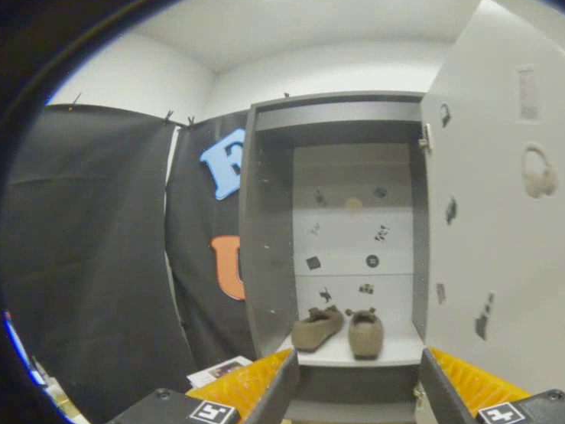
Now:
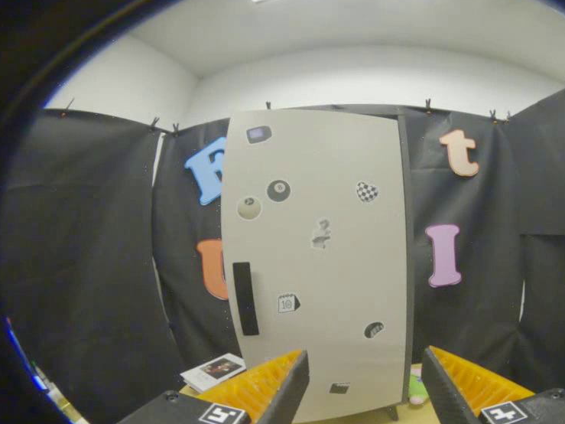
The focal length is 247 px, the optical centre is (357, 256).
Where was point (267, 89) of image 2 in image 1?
[286, 83]
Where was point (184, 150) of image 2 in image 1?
[200, 143]
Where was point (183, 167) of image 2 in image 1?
[199, 161]
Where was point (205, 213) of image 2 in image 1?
[221, 207]
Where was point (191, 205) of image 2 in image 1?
[207, 199]
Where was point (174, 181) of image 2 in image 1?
[189, 175]
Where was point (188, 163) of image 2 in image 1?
[203, 156]
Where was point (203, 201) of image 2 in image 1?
[219, 196]
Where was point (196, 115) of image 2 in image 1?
[213, 109]
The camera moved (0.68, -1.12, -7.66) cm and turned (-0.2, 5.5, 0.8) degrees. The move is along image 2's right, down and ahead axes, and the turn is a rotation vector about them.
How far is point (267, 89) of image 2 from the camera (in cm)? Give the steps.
Match in image 1: (286, 83)
Lens distortion: too large to triangulate
Depth ≈ 103.7 cm
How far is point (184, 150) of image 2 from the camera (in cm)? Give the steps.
Match in image 1: (200, 143)
Lens distortion: too large to triangulate
Depth ≈ 97.7 cm
